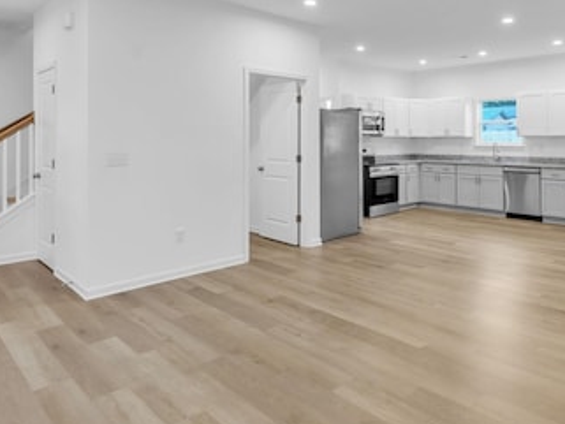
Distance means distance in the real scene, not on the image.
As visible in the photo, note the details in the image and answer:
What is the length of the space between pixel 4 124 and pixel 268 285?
14.6 ft

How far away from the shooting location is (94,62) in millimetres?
4183

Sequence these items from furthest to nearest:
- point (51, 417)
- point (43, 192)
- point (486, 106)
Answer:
point (486, 106)
point (43, 192)
point (51, 417)

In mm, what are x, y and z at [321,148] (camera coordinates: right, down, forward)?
(531, -839, 6099)

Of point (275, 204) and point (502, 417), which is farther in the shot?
point (275, 204)

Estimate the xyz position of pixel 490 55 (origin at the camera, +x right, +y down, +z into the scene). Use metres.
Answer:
(3.50, -2.63, 7.23)

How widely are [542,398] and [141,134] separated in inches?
147

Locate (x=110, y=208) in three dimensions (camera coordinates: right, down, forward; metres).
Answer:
(-1.42, -0.07, 4.43)

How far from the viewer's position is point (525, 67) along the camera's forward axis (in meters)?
7.52

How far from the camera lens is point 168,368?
3086 millimetres

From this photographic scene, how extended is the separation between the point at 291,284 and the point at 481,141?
18.7 feet

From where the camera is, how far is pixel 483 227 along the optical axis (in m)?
6.78

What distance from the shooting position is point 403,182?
8.61 m

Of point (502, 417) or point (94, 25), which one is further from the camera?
point (94, 25)

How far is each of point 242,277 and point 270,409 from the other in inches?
91.6

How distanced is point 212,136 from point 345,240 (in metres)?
2.39

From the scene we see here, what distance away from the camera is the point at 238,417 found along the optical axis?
8.24ft

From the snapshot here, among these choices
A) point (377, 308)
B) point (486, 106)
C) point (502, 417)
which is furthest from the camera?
point (486, 106)

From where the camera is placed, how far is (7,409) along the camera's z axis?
281 centimetres

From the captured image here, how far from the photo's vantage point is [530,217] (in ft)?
23.7

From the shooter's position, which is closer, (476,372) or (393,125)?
(476,372)

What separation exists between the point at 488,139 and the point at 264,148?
4598mm

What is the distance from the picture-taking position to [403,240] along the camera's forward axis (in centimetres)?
619
